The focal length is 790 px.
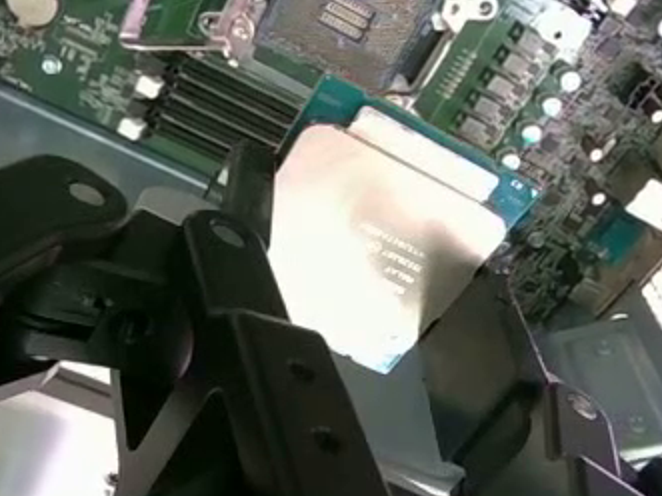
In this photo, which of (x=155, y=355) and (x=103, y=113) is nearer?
(x=155, y=355)

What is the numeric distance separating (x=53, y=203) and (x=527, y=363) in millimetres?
79

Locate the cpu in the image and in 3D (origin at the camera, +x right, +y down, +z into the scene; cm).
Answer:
[387,249], at (1.0, 0.0, 14.4)

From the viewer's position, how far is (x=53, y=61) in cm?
32.7

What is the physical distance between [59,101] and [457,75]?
0.169m

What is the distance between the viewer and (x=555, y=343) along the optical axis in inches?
13.46

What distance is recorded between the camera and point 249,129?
0.344 meters

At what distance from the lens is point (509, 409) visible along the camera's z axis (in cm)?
12.6

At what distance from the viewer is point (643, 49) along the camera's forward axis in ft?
1.076

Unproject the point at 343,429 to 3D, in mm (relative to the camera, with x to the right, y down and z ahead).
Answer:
(1, 19, 81)

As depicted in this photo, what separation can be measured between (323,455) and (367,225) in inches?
2.81

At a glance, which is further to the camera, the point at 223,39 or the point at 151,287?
the point at 223,39

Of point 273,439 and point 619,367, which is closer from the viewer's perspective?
point 273,439

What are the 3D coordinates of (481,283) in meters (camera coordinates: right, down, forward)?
(0.028, 0.007, 0.149)

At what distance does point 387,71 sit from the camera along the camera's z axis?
331 millimetres

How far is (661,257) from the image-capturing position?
342 mm

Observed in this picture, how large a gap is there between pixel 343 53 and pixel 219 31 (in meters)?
0.051

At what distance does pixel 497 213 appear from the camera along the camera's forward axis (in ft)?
0.509
